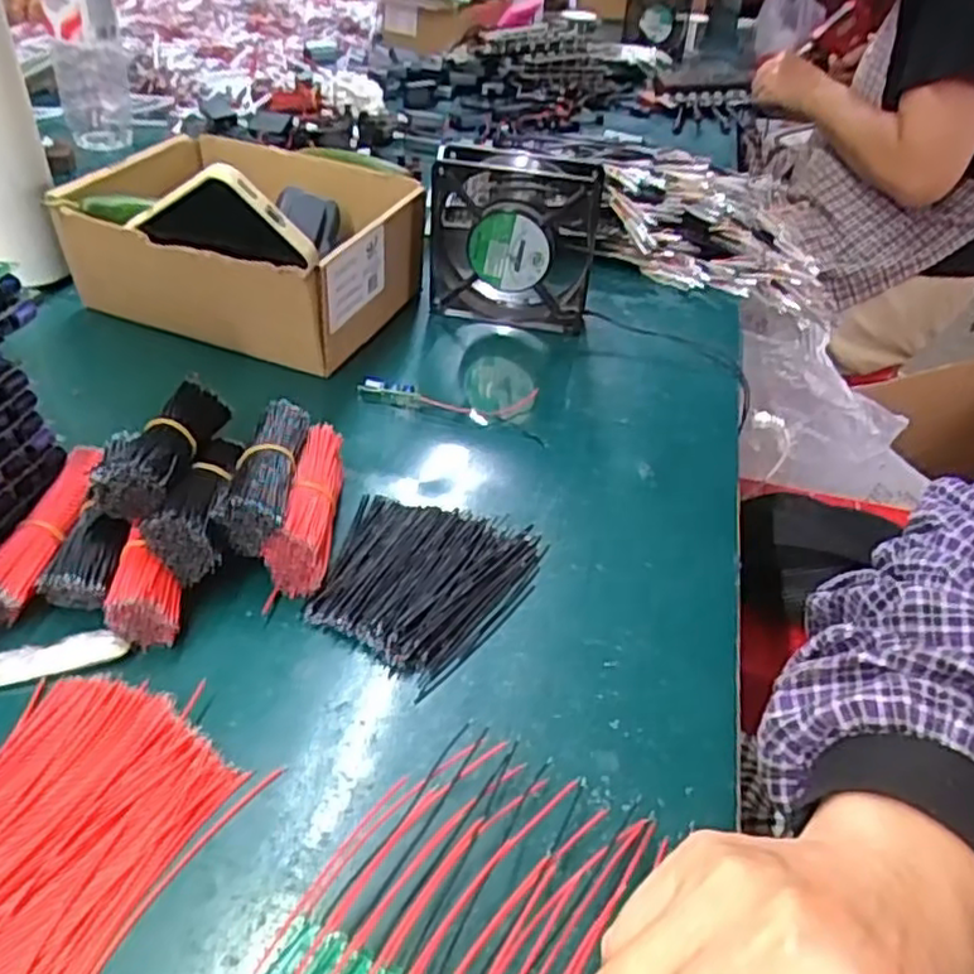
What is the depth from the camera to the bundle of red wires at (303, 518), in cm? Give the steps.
Edge pixels: (319, 423), (288, 598)
True span across the line of sight ≈ 9.5 cm
Apparent span = sqrt((319 - 288)^2 + (598 - 423)^2) = 178 px
Focal length ≈ 810 px
Distance = focal length * true span / apparent span = 810 * 9.5 / 178 = 43.2 cm
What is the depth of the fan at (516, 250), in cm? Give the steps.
Edge pixels: (513, 149), (513, 328)
True span across the line of sight ≈ 13.5 cm
Apparent span = 328 - 149 = 179 px
Distance = focal length * true span / apparent span = 810 * 13.5 / 179 = 61.1 cm
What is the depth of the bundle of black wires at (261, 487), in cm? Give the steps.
Edge pixels: (304, 409), (229, 547)
True span across the line of sight ≈ 8.3 cm
Apparent span = sqrt((304 - 229)^2 + (547 - 409)^2) = 157 px
Distance = focal length * true span / apparent span = 810 * 8.3 / 157 = 42.8 cm
